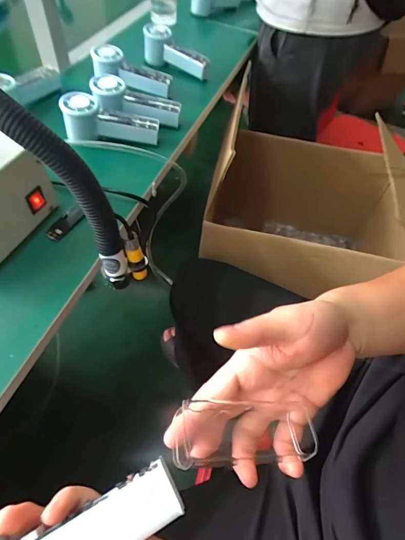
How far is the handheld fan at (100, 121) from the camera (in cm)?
54.5
